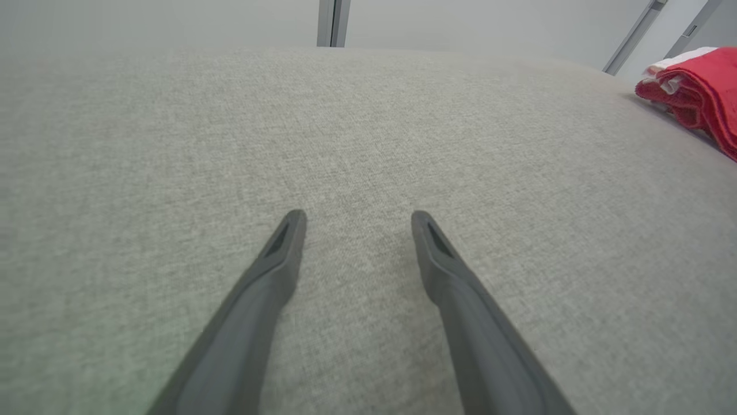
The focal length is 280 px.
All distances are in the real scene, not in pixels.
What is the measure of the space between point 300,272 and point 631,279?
140mm

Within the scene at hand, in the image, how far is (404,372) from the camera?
7.8 centimetres

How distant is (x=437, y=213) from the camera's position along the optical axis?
0.121 meters

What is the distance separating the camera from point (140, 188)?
104mm

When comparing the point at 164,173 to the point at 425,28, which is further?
the point at 425,28

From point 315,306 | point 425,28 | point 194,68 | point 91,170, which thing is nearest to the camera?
point 315,306

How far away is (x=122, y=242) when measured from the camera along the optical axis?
0.088 m

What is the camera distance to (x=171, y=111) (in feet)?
0.461

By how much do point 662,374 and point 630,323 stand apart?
0.019m

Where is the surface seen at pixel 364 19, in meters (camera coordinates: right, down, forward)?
(-0.009, -0.368, 0.570)

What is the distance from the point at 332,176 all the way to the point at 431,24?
65.9 centimetres

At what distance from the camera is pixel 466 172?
144mm

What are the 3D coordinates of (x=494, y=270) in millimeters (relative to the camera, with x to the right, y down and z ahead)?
(48, 27, 107)

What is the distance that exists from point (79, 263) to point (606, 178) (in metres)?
0.250

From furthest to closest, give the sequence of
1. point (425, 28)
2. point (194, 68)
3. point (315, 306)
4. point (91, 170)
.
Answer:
point (425, 28), point (194, 68), point (91, 170), point (315, 306)

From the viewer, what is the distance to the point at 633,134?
0.228m

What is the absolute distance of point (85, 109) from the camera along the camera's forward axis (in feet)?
0.435

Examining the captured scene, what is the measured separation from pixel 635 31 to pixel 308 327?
130.8cm

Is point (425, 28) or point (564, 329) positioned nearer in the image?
point (564, 329)

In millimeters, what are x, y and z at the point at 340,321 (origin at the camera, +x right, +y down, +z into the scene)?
(-8, 37, 84)

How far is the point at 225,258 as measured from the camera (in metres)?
0.091

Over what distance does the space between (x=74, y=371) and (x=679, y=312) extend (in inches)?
8.29

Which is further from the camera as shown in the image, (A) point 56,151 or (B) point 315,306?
(A) point 56,151
